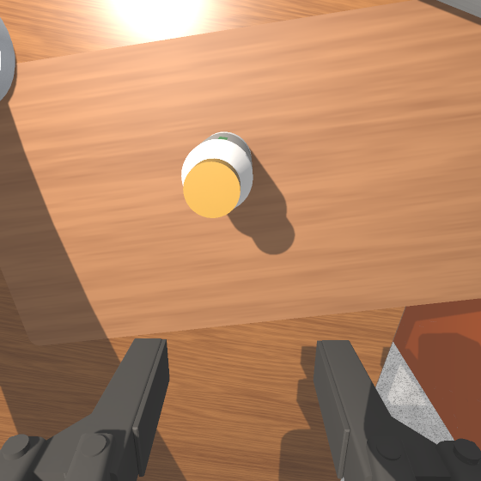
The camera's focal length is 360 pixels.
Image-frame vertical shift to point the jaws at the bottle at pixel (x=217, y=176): up
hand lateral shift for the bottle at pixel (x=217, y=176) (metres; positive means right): -0.013
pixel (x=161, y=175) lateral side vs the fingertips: left
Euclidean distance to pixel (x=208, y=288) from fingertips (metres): 0.238
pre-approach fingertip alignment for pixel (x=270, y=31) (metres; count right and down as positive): (0.020, -0.121)
